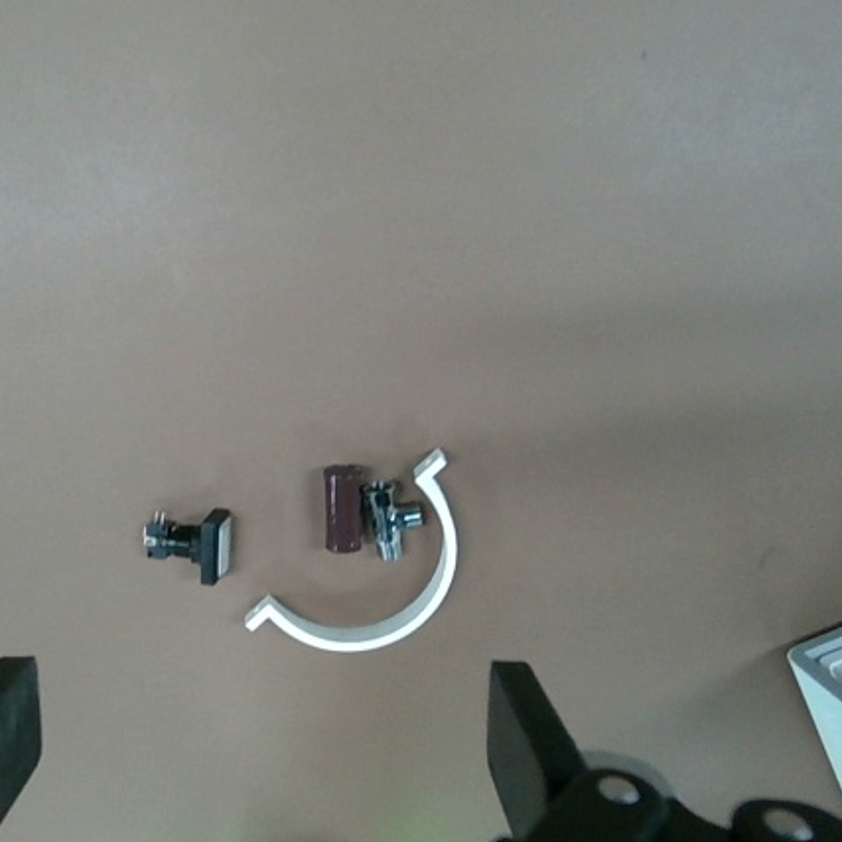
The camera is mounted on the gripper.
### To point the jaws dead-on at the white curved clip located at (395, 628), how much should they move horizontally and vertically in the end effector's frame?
7.3 cm to the right, 13.7 cm down

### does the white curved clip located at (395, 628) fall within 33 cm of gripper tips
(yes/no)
no

